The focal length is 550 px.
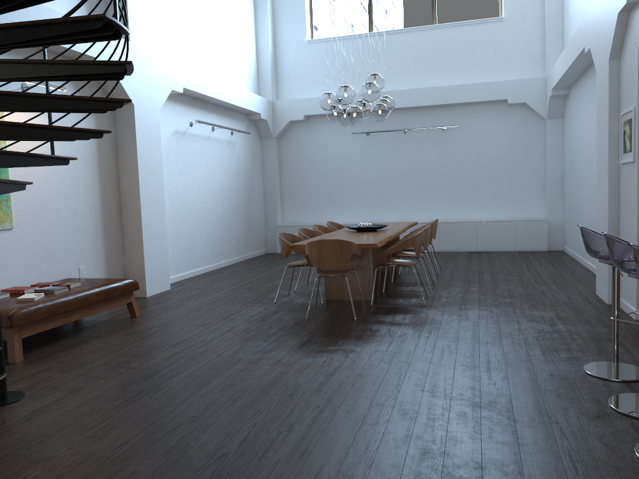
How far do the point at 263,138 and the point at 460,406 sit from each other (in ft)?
31.9

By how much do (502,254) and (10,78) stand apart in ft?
29.5

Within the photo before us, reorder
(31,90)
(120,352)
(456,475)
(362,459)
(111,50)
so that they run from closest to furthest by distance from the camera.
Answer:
(456,475) < (362,459) < (120,352) < (31,90) < (111,50)

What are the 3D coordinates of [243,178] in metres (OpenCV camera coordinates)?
(-1.56, -1.24, 11.29)

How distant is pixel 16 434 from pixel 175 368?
1.27 m

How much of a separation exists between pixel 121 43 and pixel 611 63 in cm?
568

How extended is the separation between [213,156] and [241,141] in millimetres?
1349

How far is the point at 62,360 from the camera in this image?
181 inches

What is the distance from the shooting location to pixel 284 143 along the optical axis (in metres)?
12.5

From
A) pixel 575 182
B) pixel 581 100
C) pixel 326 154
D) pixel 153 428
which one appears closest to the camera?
pixel 153 428

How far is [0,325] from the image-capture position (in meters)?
3.68

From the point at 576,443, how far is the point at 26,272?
17.7 ft

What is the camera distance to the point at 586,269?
27.2 ft

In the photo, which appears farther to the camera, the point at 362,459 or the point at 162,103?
the point at 162,103

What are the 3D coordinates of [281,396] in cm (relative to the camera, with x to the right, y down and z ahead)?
(-24, 102, 357)

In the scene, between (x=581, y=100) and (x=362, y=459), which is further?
(x=581, y=100)

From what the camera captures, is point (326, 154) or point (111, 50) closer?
point (111, 50)

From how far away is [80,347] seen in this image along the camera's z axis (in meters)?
5.00

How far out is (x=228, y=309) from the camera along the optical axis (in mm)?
6433

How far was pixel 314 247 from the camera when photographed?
18.7 feet

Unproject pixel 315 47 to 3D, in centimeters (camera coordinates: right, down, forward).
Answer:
(-9, -418, 1206)

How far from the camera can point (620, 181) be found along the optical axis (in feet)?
18.7

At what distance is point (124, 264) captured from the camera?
7.46 meters
